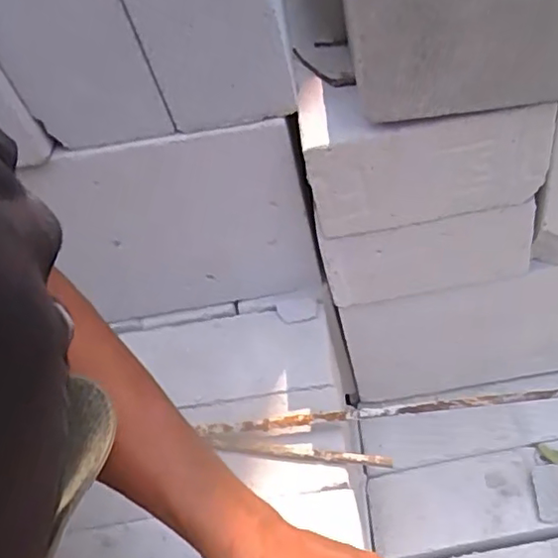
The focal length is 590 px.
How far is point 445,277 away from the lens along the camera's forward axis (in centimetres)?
55.8

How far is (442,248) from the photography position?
1.737 feet

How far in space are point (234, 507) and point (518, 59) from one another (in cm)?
34.5

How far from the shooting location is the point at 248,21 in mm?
423

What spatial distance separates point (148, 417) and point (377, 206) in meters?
0.25

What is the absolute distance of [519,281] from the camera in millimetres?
566

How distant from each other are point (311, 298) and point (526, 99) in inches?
11.05

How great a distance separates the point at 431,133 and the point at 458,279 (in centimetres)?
17.6

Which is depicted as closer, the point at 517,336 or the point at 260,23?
the point at 260,23

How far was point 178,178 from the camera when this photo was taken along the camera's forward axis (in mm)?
513

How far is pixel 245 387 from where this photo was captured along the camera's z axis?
555mm

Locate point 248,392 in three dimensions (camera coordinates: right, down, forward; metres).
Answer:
(-0.026, 0.105, 0.551)

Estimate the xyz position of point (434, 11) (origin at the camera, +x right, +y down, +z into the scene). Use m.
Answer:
(0.098, -0.167, 0.364)

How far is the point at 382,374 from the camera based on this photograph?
0.67 meters

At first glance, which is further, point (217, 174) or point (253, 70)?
point (217, 174)

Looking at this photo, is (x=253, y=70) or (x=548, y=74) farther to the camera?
(x=253, y=70)

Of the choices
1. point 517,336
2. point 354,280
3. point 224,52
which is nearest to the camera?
point 224,52

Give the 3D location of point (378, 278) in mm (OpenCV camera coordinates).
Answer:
(96, -1, 556)

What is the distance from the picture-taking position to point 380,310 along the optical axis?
23.25 inches

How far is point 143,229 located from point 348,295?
196 mm

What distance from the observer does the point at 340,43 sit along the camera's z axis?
1.757 ft

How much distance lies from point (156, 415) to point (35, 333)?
0.22 m

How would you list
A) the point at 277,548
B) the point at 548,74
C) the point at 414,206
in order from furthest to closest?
the point at 414,206 → the point at 548,74 → the point at 277,548
